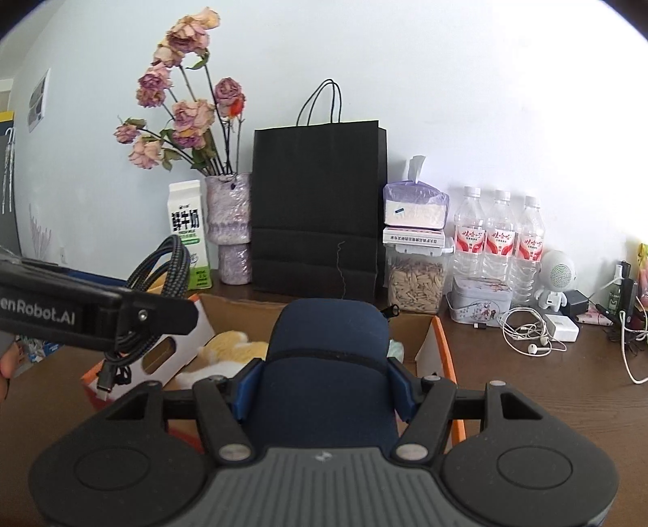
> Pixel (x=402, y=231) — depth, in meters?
About 0.440 m.
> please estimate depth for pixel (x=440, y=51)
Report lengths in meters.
About 0.419 m.
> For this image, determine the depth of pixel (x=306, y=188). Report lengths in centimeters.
About 51.6 cm.
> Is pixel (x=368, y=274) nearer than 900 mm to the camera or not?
Yes.
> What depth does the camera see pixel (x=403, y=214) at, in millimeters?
About 448 mm.
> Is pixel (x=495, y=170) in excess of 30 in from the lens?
No.
